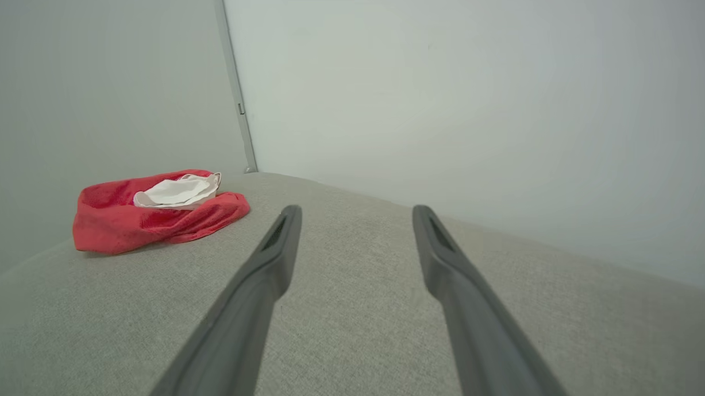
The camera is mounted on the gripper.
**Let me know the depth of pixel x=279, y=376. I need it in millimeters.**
212

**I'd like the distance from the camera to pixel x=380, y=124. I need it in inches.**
26.3

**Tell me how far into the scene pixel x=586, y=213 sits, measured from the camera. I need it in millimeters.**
478

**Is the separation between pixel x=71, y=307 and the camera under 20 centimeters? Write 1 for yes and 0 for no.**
0

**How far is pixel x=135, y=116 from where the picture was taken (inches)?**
28.5

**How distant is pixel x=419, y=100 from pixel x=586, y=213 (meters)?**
0.375

